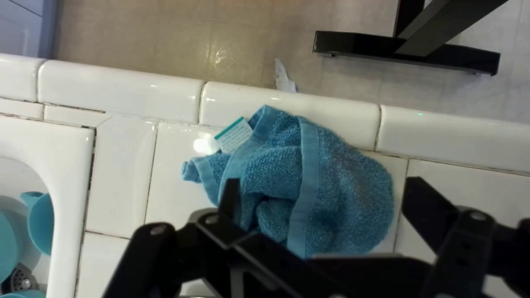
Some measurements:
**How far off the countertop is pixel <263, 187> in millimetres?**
50

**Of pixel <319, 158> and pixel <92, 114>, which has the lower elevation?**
pixel <92, 114>

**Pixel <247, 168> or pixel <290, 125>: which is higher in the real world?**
pixel <247, 168>

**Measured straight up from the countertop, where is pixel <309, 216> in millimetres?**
37

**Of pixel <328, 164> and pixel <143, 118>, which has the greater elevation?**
pixel <328, 164>

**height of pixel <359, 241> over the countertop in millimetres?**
31

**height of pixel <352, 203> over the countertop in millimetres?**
38

